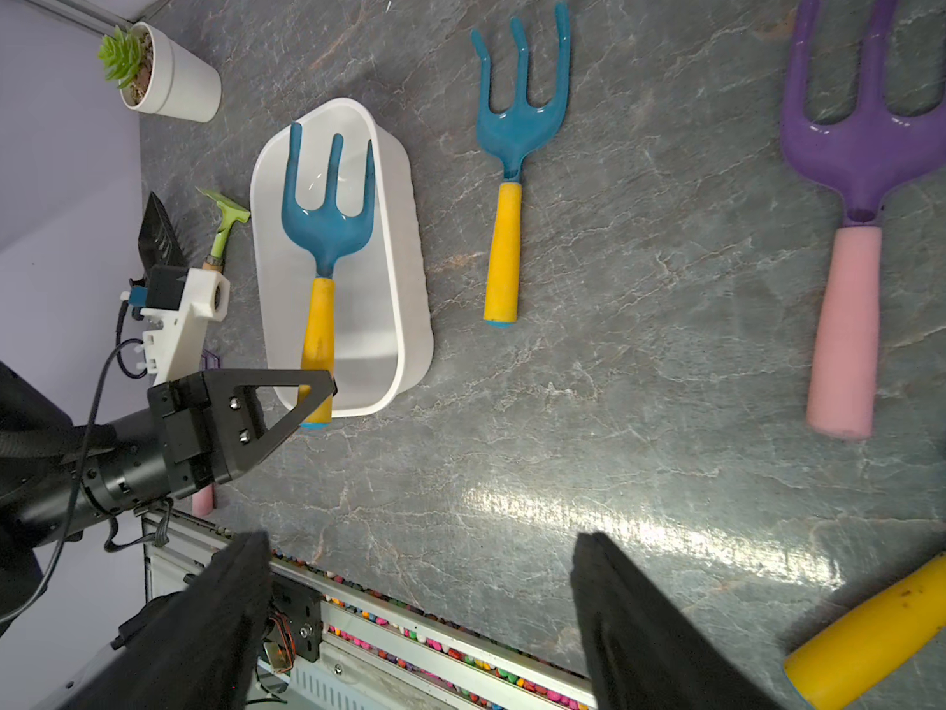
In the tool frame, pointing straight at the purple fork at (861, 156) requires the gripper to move up.
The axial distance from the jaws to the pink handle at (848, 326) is 5 in.
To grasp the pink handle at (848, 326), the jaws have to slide right.
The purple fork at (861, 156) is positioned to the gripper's right.
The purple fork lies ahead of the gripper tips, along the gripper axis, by 7 in.
